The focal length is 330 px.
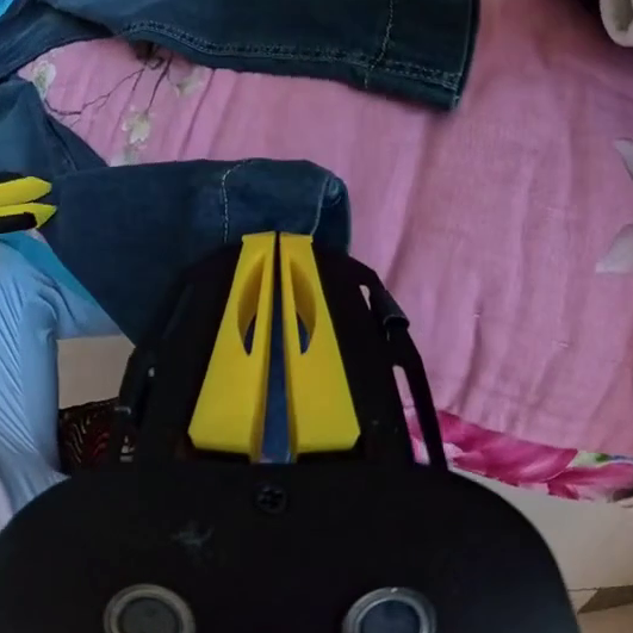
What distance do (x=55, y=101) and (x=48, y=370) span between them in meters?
0.431

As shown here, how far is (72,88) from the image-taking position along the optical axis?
28.9cm

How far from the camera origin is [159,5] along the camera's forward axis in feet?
0.671

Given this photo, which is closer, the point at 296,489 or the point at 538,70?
the point at 296,489

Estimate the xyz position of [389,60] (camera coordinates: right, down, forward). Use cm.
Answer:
(5.6, -17.2, 18.3)

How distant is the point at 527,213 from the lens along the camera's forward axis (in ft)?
0.578

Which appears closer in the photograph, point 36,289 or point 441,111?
point 441,111

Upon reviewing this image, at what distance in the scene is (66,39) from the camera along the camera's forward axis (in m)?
0.286

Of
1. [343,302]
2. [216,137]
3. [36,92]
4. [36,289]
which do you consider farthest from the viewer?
[36,289]

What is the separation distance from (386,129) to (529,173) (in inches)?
3.85

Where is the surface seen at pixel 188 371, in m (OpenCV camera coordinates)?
(-0.028, 0.013, 0.073)

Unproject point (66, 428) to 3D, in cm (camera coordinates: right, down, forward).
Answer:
(-38.5, 20.3, 43.4)

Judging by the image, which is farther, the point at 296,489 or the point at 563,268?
the point at 563,268

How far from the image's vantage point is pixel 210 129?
0.236 meters

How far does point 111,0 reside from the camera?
0.240 metres

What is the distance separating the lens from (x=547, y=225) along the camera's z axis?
173 mm

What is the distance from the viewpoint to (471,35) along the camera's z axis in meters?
0.162

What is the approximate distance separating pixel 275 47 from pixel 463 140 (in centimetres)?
16.6

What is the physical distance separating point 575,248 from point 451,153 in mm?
99

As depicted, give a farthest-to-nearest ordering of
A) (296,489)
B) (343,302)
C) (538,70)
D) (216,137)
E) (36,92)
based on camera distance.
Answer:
1. (36,92)
2. (216,137)
3. (538,70)
4. (343,302)
5. (296,489)

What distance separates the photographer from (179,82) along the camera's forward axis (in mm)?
244

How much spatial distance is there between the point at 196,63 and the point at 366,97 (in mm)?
176

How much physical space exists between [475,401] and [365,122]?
199 mm
